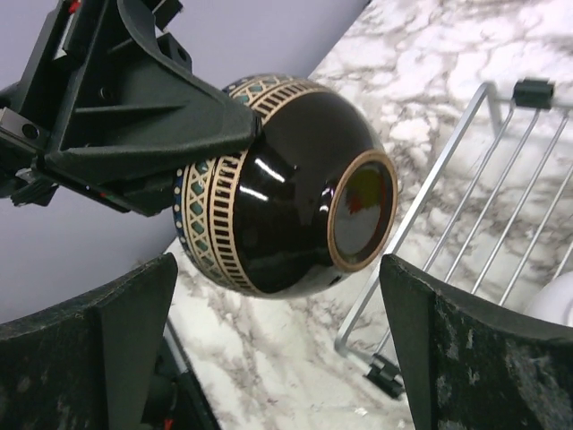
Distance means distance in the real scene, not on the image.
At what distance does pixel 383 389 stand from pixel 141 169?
0.25 meters

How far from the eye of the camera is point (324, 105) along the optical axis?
14.1 cm

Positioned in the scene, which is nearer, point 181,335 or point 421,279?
point 421,279

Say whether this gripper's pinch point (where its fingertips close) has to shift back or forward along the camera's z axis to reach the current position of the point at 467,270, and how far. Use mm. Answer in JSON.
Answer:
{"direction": "forward", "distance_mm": 211}

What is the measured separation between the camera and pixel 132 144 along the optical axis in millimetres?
144

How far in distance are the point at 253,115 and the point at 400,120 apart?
418 mm

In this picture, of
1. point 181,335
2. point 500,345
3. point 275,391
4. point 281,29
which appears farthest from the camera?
point 281,29

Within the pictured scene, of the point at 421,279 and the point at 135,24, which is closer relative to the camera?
the point at 421,279

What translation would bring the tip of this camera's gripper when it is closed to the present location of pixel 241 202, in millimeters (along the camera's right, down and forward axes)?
(-12, -25, -20)

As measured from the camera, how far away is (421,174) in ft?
1.44

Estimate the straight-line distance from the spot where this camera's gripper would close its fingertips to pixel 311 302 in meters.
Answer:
0.31

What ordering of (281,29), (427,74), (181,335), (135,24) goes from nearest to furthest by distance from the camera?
(135,24) → (427,74) → (181,335) → (281,29)

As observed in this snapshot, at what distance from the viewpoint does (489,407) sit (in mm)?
68

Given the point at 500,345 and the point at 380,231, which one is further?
the point at 380,231

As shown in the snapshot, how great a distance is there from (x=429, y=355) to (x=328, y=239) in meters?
0.05

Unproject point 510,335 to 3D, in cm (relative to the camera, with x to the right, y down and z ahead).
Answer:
(4.0, 2.1, 6.2)

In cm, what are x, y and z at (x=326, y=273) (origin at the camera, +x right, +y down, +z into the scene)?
(1.5, 2.3, 14.6)

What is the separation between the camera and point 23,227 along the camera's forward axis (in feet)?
1.82

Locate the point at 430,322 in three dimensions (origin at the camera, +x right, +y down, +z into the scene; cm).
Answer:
(3.8, 2.8, 9.4)

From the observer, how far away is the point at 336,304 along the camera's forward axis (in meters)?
0.43

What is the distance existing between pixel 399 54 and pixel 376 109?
109 millimetres

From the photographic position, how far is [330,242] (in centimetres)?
13.5

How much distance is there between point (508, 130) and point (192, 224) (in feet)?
1.32

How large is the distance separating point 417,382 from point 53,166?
0.508ft

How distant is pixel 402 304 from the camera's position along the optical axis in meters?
0.12

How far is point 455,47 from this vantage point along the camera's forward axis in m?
0.50

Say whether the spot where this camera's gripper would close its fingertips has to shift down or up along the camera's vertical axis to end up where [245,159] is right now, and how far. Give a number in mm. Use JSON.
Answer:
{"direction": "up", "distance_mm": 41}
